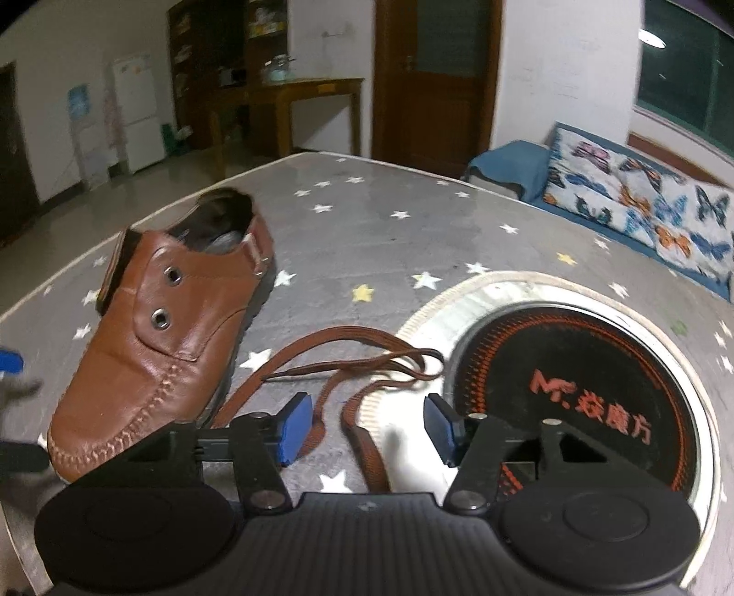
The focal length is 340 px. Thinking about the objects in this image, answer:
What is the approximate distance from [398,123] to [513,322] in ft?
7.766

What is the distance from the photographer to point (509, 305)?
287 millimetres

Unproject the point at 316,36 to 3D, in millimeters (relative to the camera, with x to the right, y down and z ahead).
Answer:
(-377, -2096, 1888)

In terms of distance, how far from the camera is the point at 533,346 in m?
0.251

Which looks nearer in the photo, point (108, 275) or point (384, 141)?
point (108, 275)

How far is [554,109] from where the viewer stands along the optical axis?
1396 mm

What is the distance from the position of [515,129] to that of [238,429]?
81.74 inches

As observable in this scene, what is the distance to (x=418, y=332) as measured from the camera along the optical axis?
10.16 inches

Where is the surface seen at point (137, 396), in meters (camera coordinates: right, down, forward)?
(-0.125, 0.043, 0.152)

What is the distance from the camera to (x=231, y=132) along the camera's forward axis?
10.796ft

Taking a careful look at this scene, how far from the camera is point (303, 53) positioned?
2.034 meters

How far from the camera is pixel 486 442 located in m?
0.082

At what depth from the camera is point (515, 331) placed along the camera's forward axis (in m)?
0.263

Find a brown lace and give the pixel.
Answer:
(349,362)

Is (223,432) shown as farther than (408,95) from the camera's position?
No

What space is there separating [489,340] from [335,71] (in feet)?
8.337

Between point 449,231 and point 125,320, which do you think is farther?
point 449,231

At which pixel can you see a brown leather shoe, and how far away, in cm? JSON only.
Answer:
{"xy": [170, 339], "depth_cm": 17.2}

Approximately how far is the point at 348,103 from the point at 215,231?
2.358 meters
